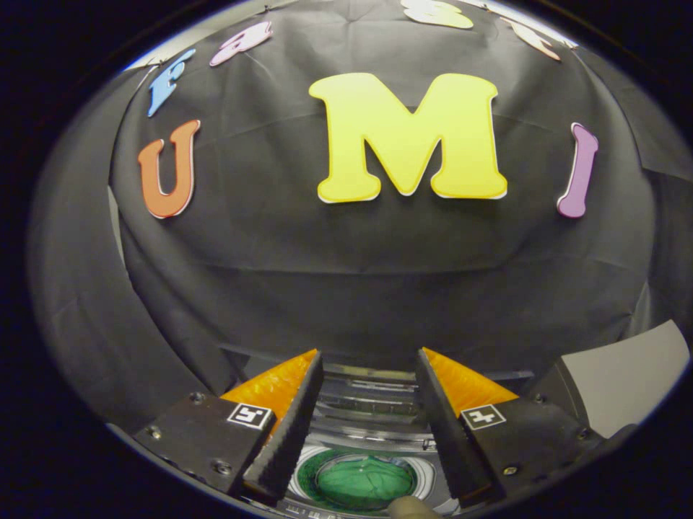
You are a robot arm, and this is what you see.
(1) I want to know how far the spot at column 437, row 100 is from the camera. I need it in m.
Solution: 0.309 m
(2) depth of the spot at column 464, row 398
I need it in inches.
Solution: 3.0 in
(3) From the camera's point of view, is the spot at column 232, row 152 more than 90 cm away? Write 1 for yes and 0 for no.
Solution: 0
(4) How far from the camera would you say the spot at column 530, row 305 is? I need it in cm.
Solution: 45.6 cm
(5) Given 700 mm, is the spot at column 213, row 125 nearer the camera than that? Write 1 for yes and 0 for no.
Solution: 1
